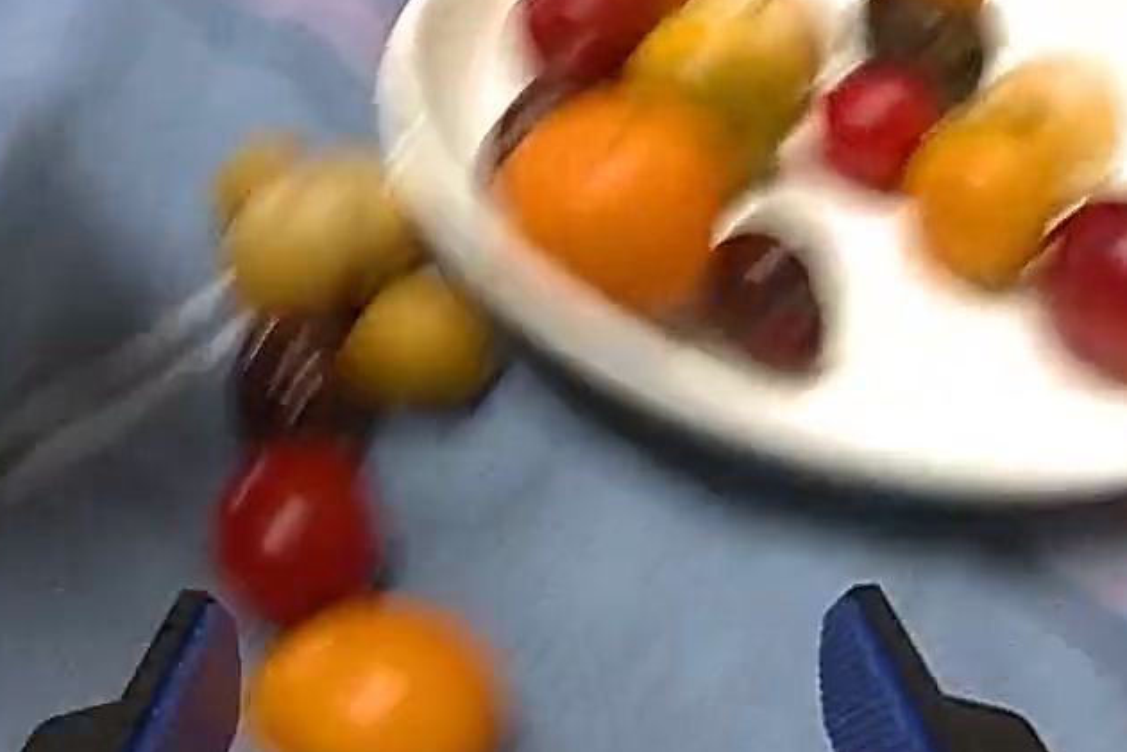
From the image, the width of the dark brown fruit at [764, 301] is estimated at 22 millimetres.
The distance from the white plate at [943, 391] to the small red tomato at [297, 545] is 136 millimetres.
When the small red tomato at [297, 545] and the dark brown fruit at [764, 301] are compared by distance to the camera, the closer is the small red tomato.
